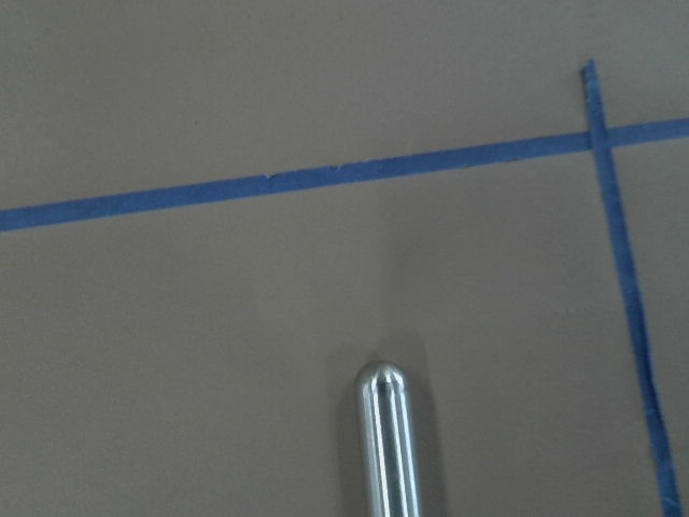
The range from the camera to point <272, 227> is 0.25 m.
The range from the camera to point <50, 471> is 0.24 m.
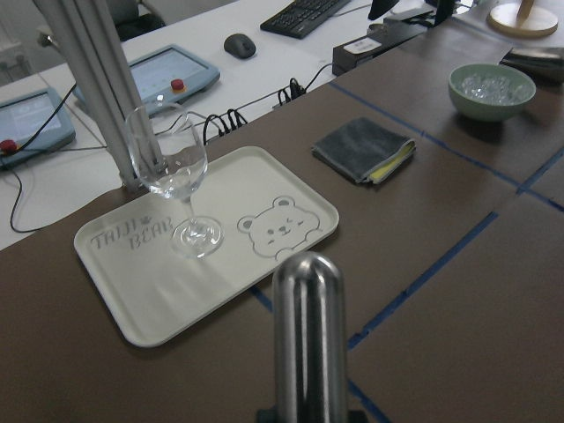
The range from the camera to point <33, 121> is 0.90 m.
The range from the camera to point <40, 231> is 0.57 m.
